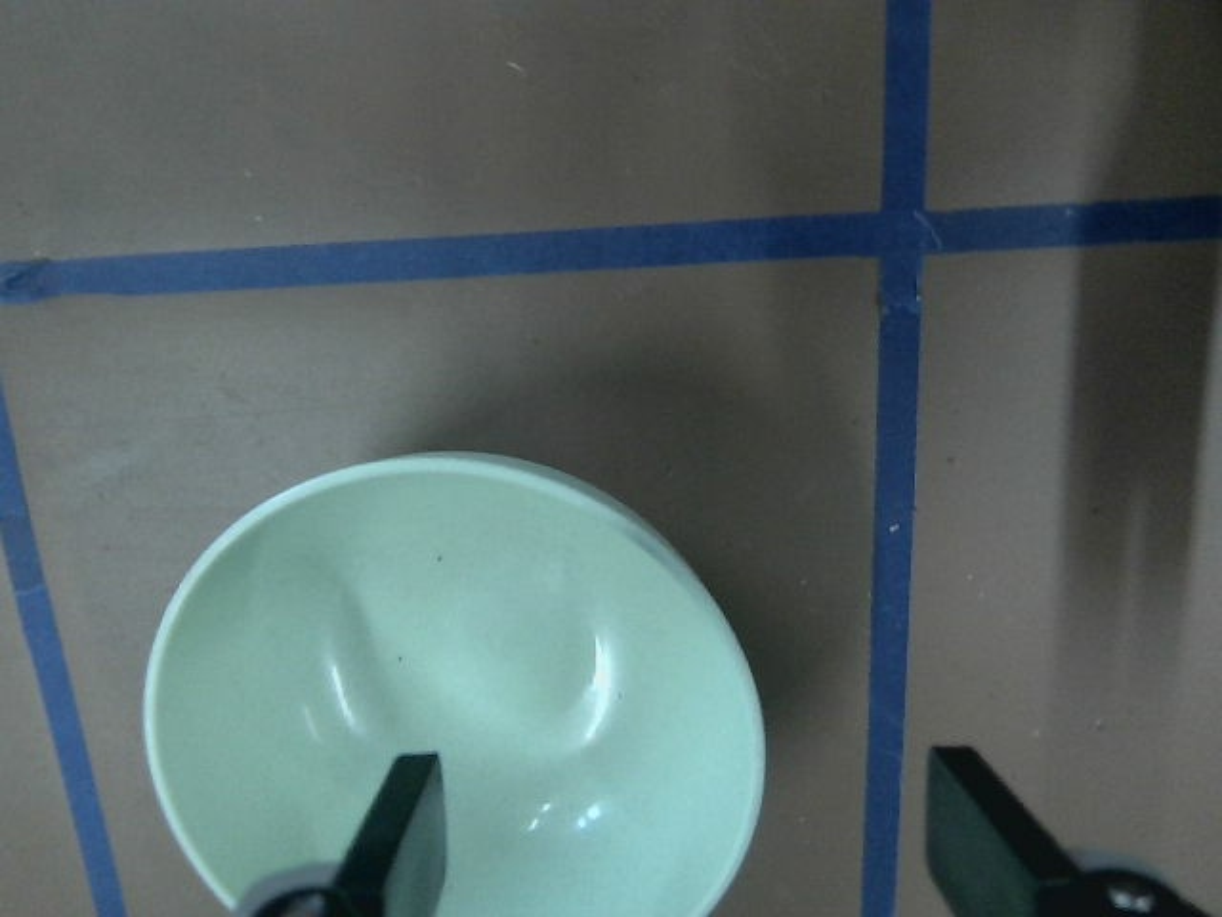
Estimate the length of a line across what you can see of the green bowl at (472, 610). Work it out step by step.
Actual size ≈ 12.9 cm
Opposite edges: (147, 684), (753, 684)
Size in the image = 753 - 147 = 606 px
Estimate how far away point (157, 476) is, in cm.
23.7
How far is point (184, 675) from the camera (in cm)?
19.7
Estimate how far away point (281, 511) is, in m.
0.179
